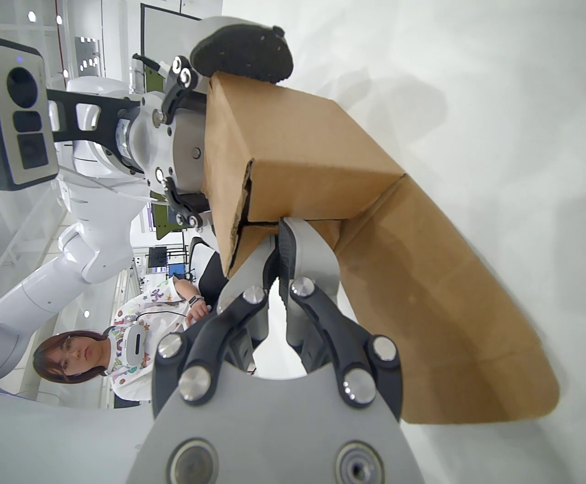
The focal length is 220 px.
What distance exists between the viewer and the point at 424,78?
0.092m

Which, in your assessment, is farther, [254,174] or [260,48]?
[260,48]

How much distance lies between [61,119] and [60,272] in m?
0.392

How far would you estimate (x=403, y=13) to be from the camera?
0.096m

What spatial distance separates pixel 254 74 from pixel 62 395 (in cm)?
479.2

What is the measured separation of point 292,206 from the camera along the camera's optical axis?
0.329ft

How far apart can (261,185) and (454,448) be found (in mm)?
144

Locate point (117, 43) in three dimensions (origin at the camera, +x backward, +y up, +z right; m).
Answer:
(-4.177, 3.896, -3.583)

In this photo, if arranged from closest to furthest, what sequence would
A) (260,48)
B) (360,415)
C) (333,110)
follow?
(360,415) → (260,48) → (333,110)

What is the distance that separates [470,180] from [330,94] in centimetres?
11.1

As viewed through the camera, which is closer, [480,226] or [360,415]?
[360,415]

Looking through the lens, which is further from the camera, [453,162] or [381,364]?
[453,162]

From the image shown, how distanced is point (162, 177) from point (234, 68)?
0.088m

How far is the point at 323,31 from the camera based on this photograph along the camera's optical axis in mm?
150

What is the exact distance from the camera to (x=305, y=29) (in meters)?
0.168

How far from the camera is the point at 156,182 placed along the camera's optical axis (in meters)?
0.158

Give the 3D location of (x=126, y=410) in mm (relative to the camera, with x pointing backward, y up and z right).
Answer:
(-386, -351, -314)

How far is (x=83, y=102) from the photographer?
0.465 feet

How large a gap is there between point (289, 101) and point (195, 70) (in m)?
0.049

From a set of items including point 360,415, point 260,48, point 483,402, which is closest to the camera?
point 360,415

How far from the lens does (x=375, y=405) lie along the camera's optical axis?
2.13 inches

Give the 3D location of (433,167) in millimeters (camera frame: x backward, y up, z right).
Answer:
(-92, 27, 63)

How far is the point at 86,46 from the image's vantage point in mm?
4211
